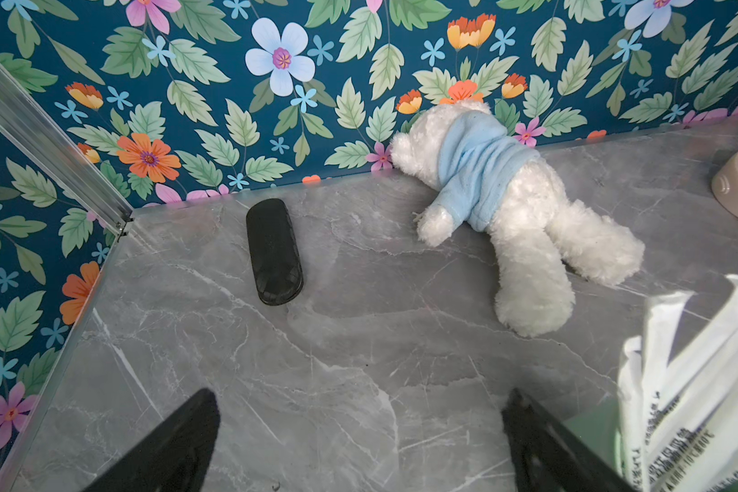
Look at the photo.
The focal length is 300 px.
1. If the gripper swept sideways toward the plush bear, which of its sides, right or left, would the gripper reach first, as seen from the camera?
left
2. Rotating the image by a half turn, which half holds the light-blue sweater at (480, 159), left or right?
left
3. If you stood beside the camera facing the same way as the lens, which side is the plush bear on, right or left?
right
